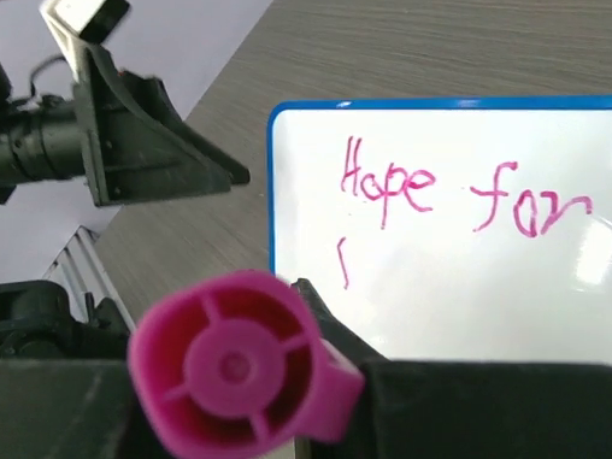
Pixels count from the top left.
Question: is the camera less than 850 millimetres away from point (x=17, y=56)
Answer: Yes.

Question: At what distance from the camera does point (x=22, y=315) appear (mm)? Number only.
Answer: 429

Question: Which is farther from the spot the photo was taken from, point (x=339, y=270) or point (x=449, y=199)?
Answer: point (x=339, y=270)

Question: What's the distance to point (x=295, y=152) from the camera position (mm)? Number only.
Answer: 310

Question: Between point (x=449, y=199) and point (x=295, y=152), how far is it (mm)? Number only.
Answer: 109

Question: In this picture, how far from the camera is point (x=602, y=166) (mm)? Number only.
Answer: 204

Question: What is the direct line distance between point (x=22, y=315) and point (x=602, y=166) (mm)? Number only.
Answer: 465

